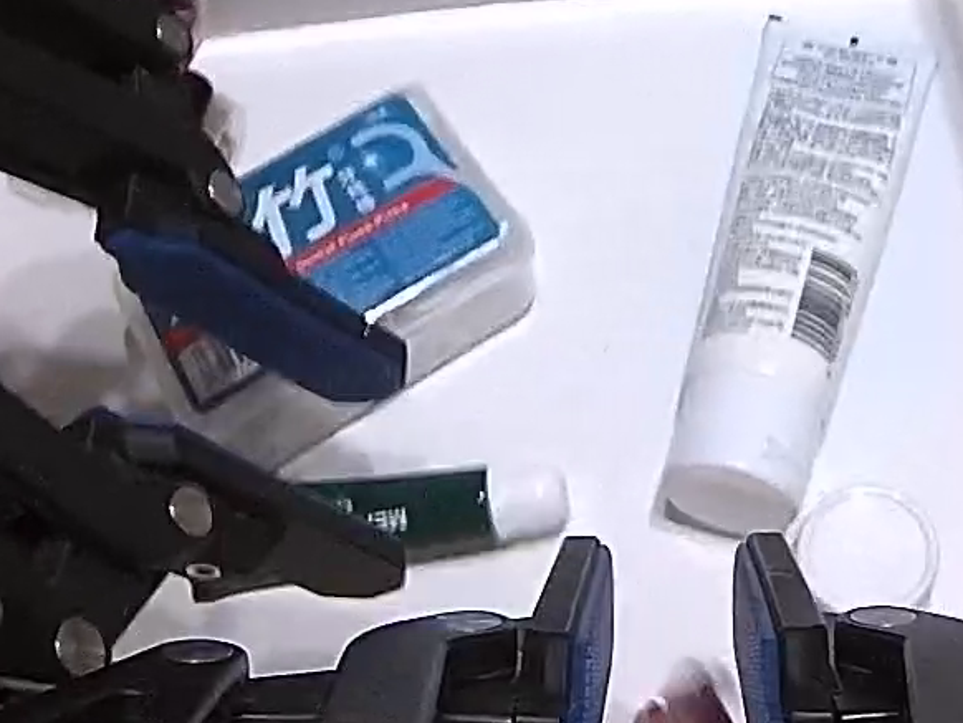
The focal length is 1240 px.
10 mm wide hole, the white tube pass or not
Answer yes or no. No
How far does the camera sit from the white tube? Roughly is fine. 294 mm
